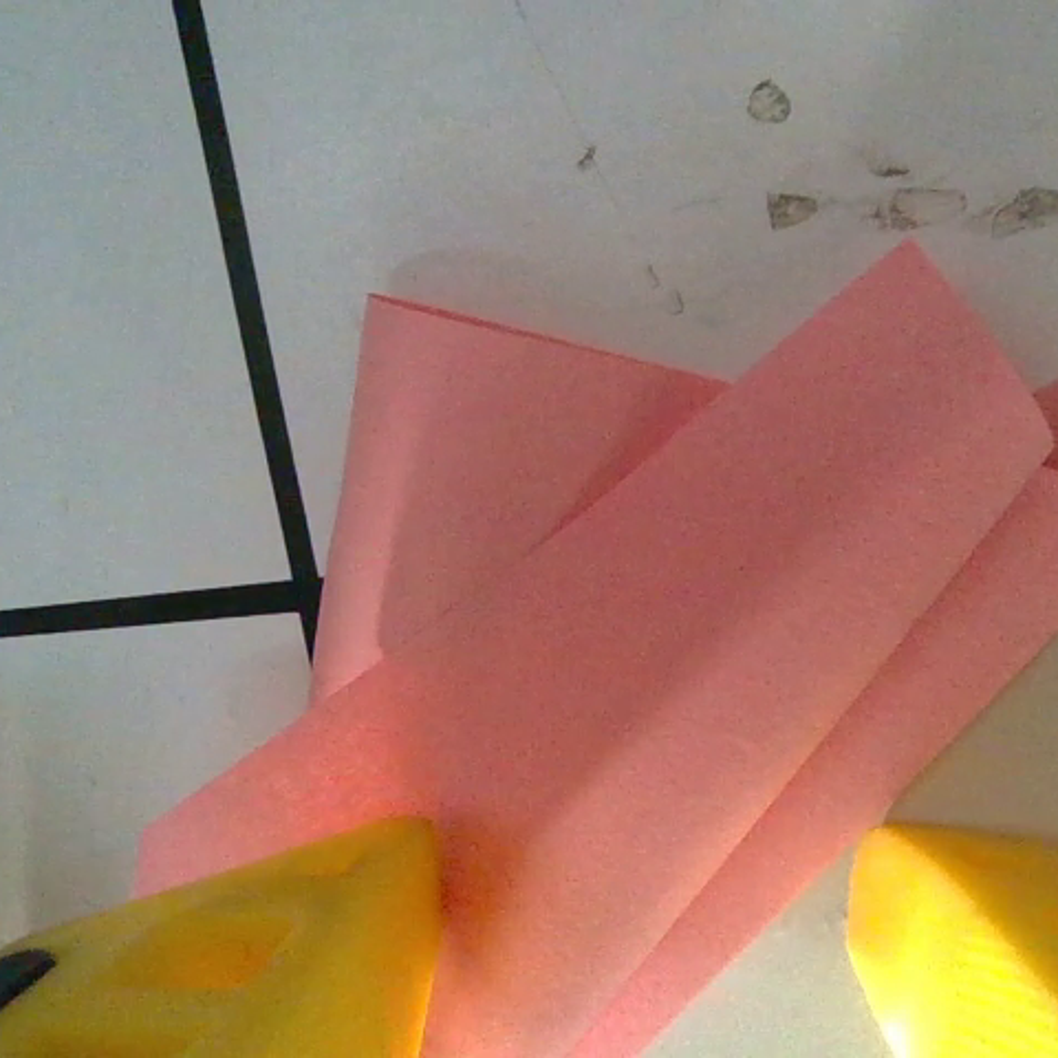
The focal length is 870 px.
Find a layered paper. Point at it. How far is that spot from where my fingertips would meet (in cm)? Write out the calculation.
Where the fingertips would meet: at (655, 859), depth: about 9.3 cm
Layered paper: at (704, 640), depth: about 7.9 cm
Forward = object depth - fingertip depth = 7.9 - 9.3 = -1.4 cm
Right of the fingertips: about 0.4 cm
Down from the fingertips: about -2.5 cm
Total distance = sqrt(forward^2 + right^2 + down^2) = sqrt((-1.4)^2 + 0.4^2 + (-2.5)^2) = 2.9 cm
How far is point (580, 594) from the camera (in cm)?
8.6
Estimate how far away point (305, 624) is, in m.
0.107
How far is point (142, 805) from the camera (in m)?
0.122
